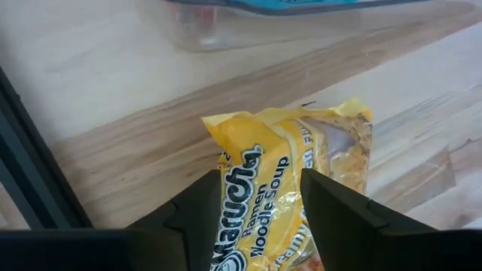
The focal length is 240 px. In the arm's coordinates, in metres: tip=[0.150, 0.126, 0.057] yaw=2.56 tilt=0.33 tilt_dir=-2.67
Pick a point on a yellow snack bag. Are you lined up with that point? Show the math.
Yellow snack bag: at (279, 141)
Going straight down, the gripper lands at: (257, 173)
Gap right in the image ≈ 0.011 m
Gap up in the image ≈ 0.016 m
Image right, in the arm's axes = (cos(yaw), sin(yaw)) = (cos(2.56), sin(2.56)) = (-0.836, 0.549)
Image up, in the arm's axes = (-sin(yaw), cos(yaw)) = (-0.549, -0.836)
Move = gap right × image right + gap up × image up = 0.011 × (-0.836, 0.549) + 0.016 × (-0.549, -0.836) = (-0.018, -0.007) m
Goal = tip + move = (0.150, 0.126) + (-0.018, -0.007) = (0.132, 0.119) m
Length of the move = √((-0.018)² + (-0.007)²) = 0.019 m
Lined up (within 0.02 m)? 0.019 < 0.02, so yes
